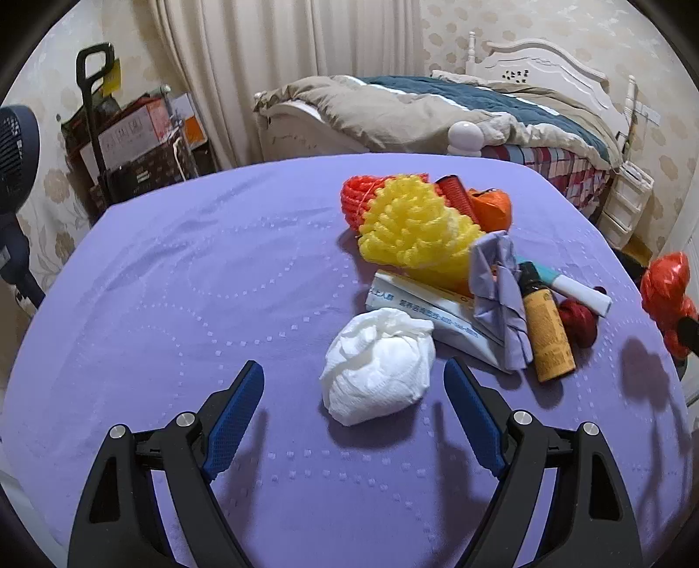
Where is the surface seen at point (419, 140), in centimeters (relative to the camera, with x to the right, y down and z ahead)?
(11.5, -26.5, 40.0)

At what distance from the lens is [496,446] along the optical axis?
6.1cm

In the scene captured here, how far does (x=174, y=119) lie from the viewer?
0.983m

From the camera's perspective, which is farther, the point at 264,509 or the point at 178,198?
the point at 178,198

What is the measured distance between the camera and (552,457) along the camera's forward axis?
54mm

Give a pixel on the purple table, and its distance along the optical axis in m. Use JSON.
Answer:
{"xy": [175, 271], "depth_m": 0.201}

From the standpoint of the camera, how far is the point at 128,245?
24.3 centimetres

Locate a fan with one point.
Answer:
(13, 175)

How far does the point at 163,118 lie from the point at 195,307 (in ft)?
4.263

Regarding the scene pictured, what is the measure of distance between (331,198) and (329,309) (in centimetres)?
14.2

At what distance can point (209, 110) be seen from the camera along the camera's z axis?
126.8cm

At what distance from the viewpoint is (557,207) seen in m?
0.240

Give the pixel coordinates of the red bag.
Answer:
[666,293]

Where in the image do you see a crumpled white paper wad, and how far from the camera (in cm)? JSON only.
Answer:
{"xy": [378, 365], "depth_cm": 10.4}

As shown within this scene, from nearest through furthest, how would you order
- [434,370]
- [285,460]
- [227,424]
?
[227,424] < [285,460] < [434,370]

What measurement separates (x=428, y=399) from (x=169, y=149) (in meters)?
1.102

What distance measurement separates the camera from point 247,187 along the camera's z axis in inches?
11.67

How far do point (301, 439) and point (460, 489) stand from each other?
0.080 metres

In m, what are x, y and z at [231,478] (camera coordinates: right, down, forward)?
(-0.060, 0.091, 0.098)

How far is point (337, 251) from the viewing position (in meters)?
0.203

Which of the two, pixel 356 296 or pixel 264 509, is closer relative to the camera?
pixel 264 509
